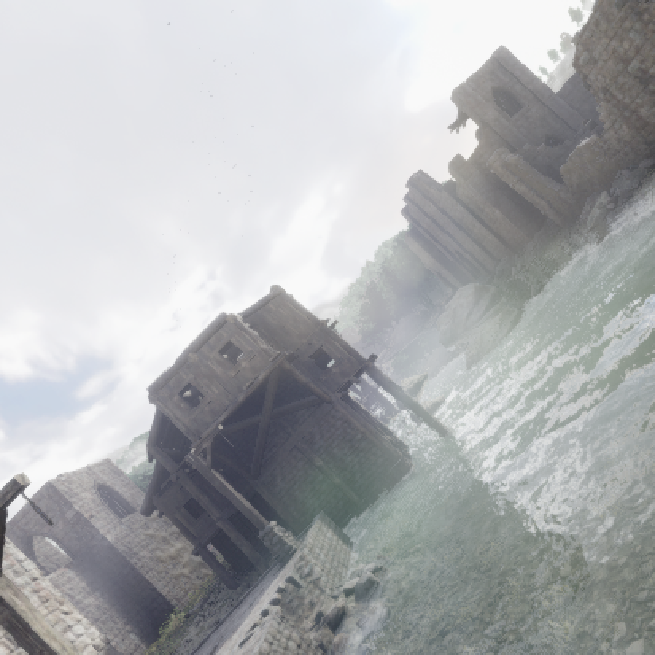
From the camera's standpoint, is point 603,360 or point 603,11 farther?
point 603,11

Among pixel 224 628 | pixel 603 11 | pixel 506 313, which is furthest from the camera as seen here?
pixel 506 313

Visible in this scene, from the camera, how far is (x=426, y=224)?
57.2 m

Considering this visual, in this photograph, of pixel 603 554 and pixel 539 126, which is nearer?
pixel 603 554

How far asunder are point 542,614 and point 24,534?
33.2m

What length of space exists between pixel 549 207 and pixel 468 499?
2723 centimetres

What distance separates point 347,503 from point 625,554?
1736cm

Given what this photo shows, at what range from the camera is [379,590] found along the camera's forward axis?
39.6 ft

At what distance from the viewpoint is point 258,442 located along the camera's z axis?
22687 millimetres

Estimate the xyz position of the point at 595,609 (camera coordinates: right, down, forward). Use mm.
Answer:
(3325, 3486, 5939)

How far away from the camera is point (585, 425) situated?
10512 mm

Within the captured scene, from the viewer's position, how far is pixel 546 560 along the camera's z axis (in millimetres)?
7662

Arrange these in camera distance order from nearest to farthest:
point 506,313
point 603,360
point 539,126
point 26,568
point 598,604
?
point 598,604
point 603,360
point 26,568
point 506,313
point 539,126

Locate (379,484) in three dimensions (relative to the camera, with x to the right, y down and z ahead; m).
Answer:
(2.44, 6.95, 22.69)

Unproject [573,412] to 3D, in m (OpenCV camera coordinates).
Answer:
(6.01, 2.06, 11.70)

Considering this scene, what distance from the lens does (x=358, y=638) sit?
10988mm

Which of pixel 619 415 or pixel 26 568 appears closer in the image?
pixel 619 415

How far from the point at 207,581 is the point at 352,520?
637 inches

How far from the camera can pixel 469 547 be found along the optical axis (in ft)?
34.2

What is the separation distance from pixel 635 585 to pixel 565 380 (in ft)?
30.4

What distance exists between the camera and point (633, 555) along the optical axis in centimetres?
611

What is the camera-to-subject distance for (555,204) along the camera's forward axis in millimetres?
33129

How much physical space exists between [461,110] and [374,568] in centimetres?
3871
